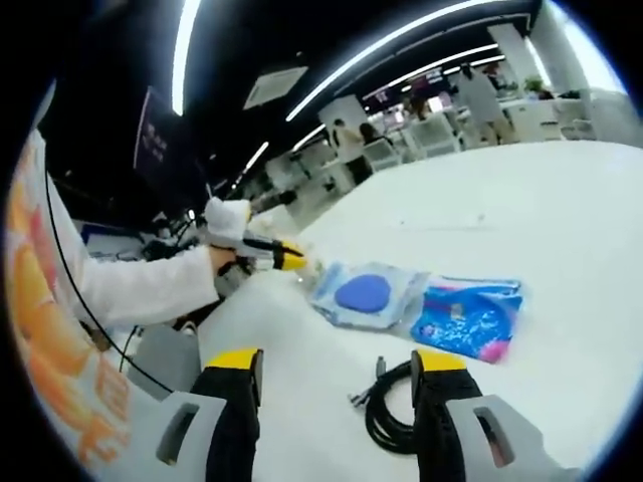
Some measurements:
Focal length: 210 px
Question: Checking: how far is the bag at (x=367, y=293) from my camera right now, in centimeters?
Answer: 33.9 centimeters

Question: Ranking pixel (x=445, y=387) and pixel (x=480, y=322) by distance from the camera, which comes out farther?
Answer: Pixel (x=480, y=322)

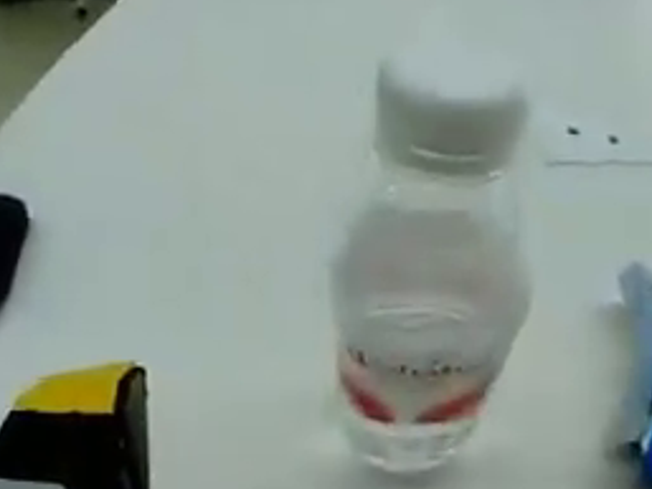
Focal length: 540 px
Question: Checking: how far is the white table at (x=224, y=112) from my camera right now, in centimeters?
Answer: 41.1 centimeters

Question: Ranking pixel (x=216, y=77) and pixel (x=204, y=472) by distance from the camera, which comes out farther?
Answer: Pixel (x=216, y=77)

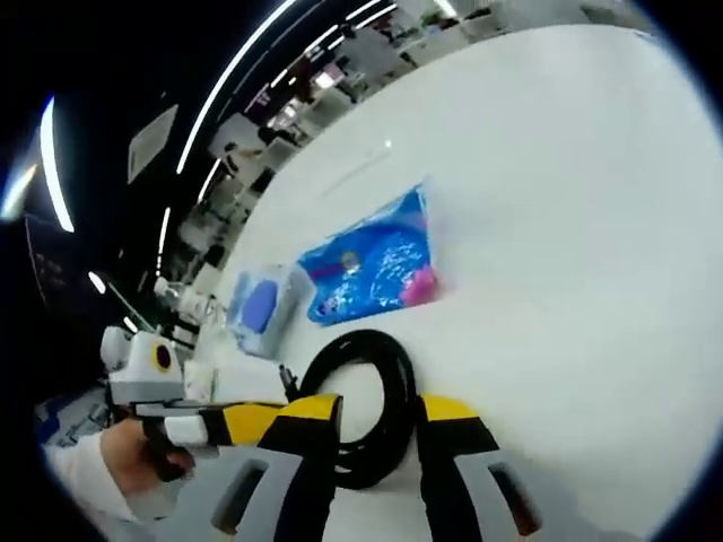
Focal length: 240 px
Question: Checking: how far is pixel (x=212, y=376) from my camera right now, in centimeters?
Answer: 34.3 centimeters

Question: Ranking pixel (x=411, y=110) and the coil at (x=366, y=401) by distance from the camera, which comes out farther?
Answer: Pixel (x=411, y=110)

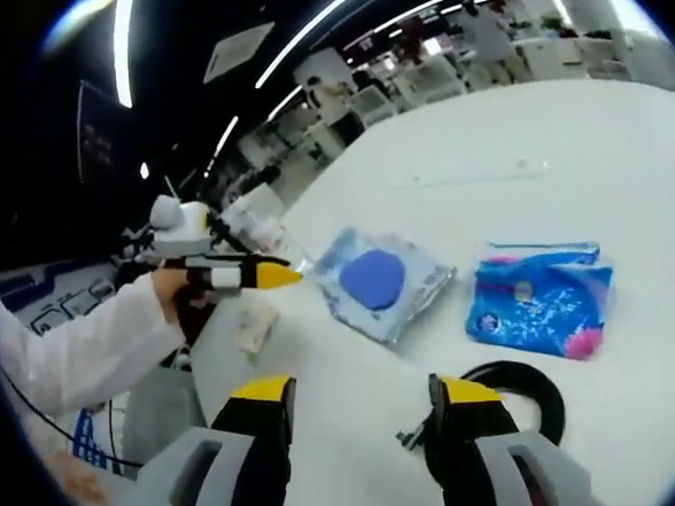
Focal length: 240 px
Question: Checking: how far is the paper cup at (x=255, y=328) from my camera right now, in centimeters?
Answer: 35.8 centimeters

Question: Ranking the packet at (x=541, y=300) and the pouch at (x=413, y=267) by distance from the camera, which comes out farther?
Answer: The pouch

